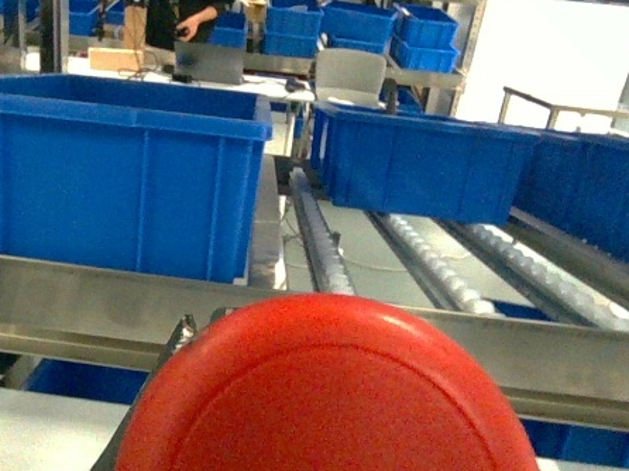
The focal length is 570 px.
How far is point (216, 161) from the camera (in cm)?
49.7
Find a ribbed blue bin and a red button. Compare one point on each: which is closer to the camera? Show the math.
Ribbed blue bin: at (96, 172), depth ≈ 50.7 cm
Red button: at (327, 413), depth ≈ 6.5 cm
Compare the depths: 6.5 < 50.7
Closer: red button
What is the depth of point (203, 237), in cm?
52.0
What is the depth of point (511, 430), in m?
0.064
